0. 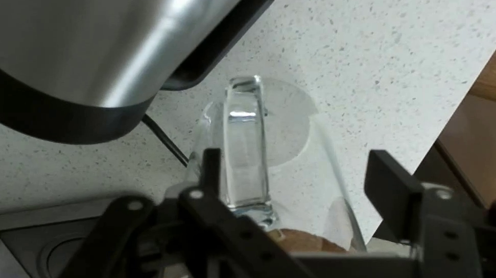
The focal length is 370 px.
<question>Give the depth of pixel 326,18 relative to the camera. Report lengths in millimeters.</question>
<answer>296 millimetres.</answer>
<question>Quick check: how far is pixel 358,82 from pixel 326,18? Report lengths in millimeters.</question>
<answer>64 millimetres.</answer>
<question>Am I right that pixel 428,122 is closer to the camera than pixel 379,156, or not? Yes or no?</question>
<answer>No.</answer>
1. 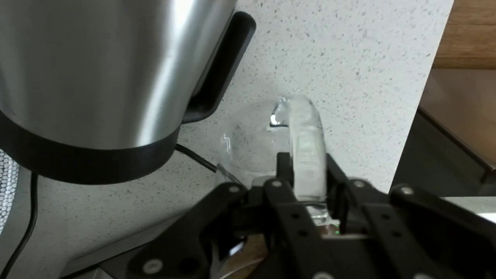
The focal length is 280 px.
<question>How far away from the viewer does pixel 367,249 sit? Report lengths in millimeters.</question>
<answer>91 millimetres.</answer>
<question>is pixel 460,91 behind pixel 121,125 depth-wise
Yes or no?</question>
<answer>Yes.</answer>
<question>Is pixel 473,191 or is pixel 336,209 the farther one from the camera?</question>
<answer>Pixel 473,191.</answer>
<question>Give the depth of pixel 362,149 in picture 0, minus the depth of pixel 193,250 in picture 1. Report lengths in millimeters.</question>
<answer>274 millimetres.</answer>
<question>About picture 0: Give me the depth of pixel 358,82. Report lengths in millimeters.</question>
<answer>325 millimetres.</answer>
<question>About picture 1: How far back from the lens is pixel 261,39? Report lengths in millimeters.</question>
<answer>276 millimetres.</answer>
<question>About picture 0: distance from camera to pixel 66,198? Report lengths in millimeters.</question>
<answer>397 millimetres.</answer>
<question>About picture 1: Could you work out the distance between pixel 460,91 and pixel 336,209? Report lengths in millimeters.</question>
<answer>940 millimetres.</answer>
